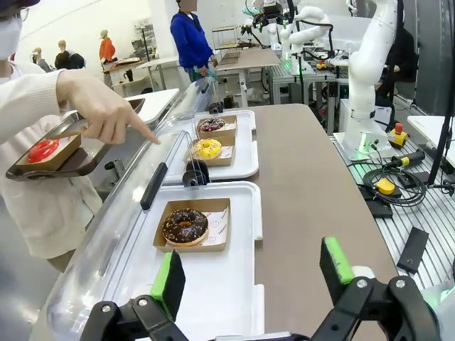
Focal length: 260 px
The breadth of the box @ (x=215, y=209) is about 6 inches.
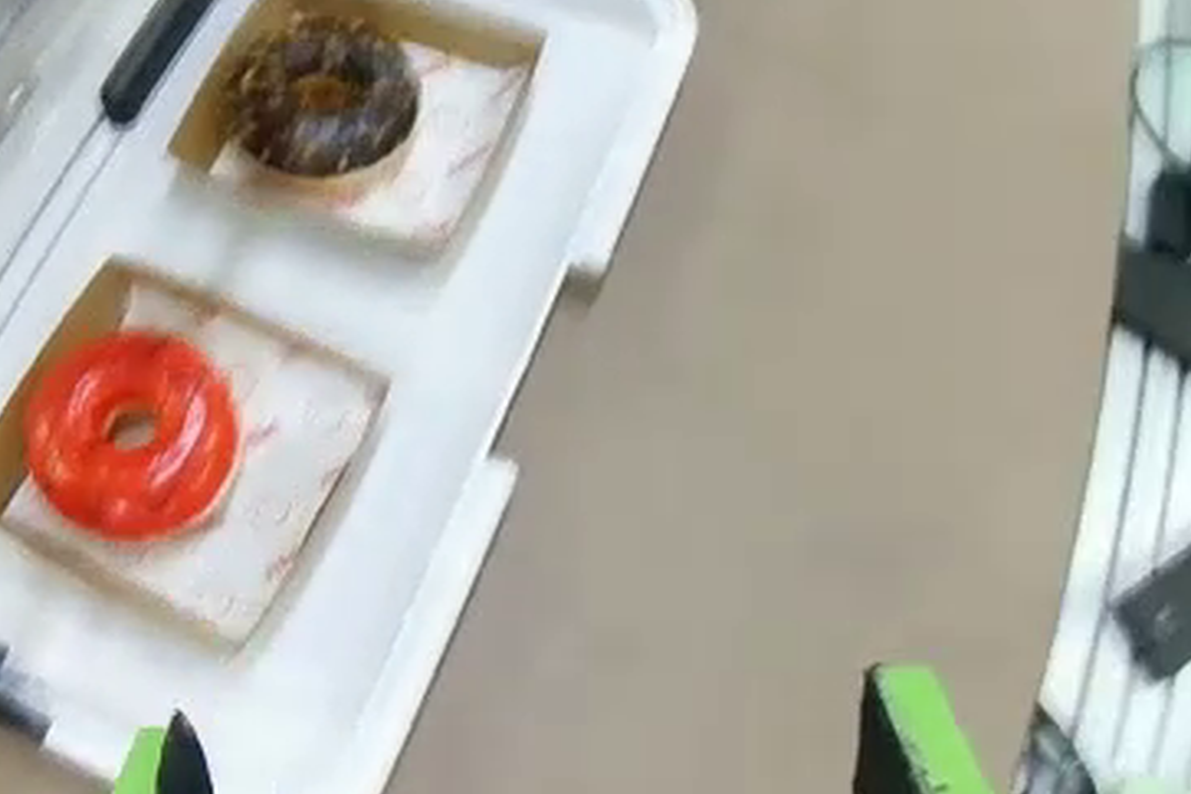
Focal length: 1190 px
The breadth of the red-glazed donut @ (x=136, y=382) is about 3 inches.
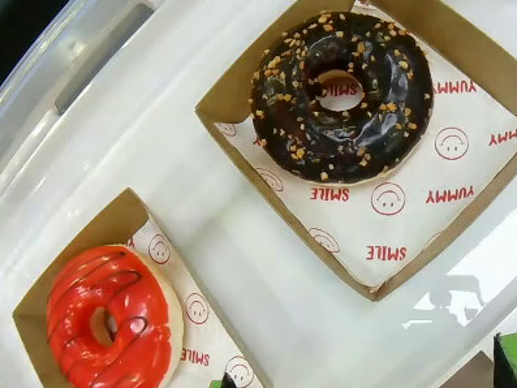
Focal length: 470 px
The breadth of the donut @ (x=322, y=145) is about 4 inches.
